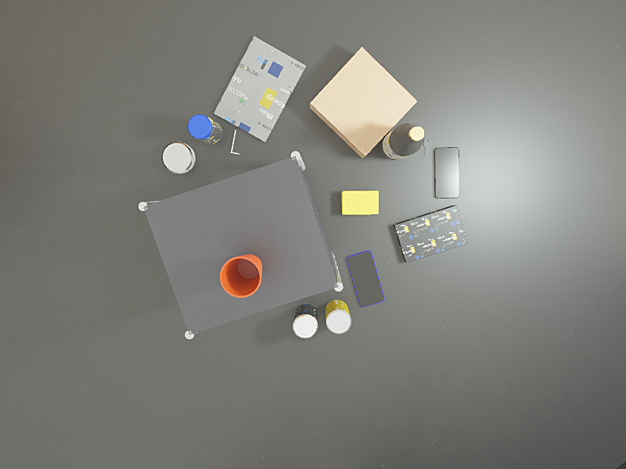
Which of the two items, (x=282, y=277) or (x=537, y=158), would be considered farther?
(x=537, y=158)

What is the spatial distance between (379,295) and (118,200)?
786mm

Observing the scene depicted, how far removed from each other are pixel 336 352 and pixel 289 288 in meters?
0.559

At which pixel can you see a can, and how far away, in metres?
(337, 316), 1.240 metres

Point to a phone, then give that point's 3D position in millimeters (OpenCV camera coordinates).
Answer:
[365,278], at (150, 126, 1345)

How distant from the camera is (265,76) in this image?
4.229 feet

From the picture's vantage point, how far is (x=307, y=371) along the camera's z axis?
1.380m

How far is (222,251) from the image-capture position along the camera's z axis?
877 millimetres

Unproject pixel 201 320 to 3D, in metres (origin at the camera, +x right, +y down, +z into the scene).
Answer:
(-0.210, 0.163, 0.890)

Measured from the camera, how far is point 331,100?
4.022 ft

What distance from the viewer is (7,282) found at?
1360mm

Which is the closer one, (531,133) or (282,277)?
(282,277)

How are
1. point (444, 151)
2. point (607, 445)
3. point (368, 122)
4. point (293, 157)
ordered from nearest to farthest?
1. point (293, 157)
2. point (368, 122)
3. point (444, 151)
4. point (607, 445)

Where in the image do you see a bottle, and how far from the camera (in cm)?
[402,141], 109.4 cm

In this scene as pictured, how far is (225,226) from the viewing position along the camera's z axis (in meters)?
0.873

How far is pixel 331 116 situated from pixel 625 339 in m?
1.061

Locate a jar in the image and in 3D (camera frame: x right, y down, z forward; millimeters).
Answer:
(205, 129), at (-268, -262, 1177)

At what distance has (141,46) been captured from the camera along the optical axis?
1.296 metres

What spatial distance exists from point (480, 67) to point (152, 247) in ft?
3.422

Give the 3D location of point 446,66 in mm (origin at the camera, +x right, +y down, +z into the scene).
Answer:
(366, -460, 1297)

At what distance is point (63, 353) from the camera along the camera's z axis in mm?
1379
